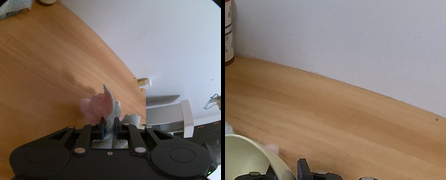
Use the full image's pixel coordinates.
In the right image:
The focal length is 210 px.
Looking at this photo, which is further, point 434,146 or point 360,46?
point 360,46

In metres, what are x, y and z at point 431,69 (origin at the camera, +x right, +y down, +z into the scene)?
(0.179, -0.041, 0.360)

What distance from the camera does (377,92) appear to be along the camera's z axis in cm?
42.7

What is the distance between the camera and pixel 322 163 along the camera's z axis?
282mm

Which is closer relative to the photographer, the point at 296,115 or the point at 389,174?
the point at 389,174

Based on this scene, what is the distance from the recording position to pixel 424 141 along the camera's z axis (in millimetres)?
341

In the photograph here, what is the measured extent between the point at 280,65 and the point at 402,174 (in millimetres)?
339

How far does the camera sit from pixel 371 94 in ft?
1.383

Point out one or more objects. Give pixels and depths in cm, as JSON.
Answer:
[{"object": "wooden table", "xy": [348, 130], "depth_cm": 33.8}, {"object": "pale yellow bowl", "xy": [232, 161], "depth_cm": 14.4}]

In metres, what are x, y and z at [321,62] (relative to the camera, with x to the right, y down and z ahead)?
(-0.029, -0.057, 0.433)

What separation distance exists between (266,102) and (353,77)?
17.7 centimetres

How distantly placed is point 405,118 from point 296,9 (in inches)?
11.44

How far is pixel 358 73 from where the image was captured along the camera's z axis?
0.419 metres

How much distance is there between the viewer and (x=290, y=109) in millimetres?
359

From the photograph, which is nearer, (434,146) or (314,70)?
(434,146)

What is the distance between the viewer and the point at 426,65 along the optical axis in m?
0.360

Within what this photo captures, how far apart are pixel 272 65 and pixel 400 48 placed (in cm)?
27.9

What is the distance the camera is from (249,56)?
18.99 inches
